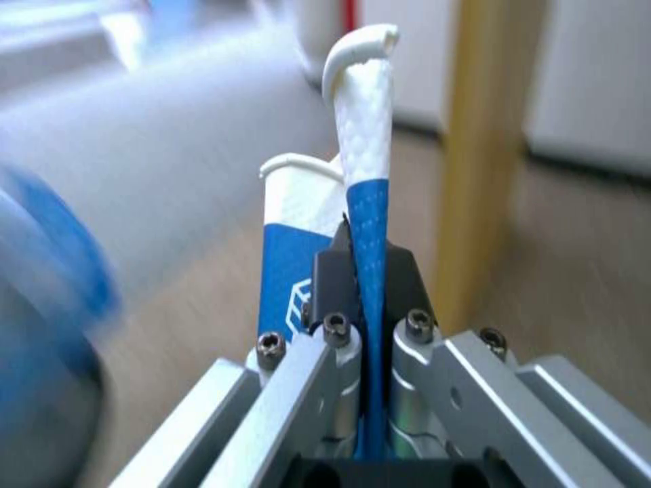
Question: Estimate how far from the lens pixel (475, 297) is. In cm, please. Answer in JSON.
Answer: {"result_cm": 55.6}

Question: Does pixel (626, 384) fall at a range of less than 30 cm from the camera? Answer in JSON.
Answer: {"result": false}

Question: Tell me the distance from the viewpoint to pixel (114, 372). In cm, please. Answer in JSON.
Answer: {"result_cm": 52.2}

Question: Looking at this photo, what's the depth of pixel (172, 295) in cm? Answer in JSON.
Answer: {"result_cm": 61.5}

